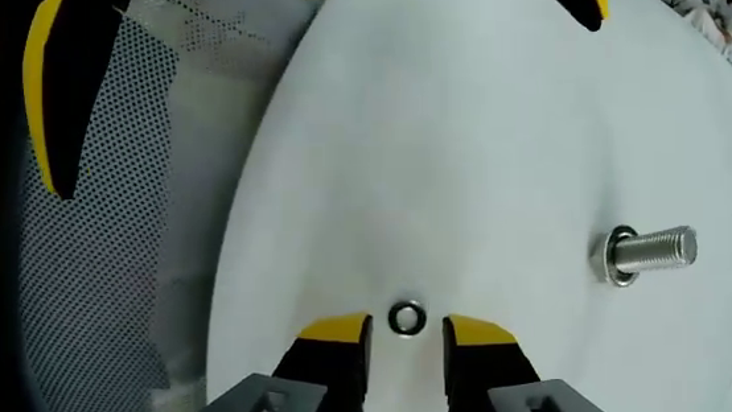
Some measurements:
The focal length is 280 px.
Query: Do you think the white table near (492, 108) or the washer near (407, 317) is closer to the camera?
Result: That's the washer.
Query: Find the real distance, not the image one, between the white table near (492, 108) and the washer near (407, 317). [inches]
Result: Around 5.0 in, point to point.
